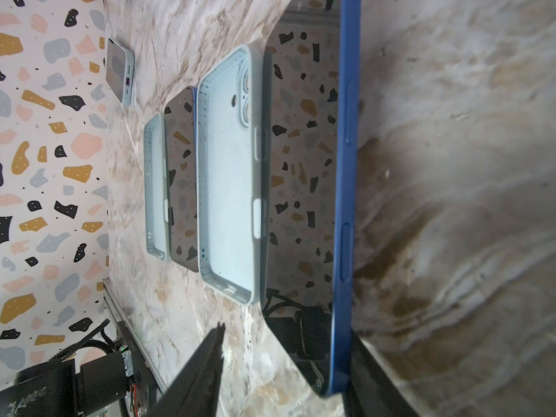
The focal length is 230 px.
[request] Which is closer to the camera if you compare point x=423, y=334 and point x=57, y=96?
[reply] Measured from the camera, the closer of point x=423, y=334 and point x=57, y=96 is point x=423, y=334.
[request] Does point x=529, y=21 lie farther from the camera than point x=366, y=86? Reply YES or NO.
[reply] NO.
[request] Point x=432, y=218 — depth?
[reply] Point x=432, y=218 is at a depth of 8.1 cm.
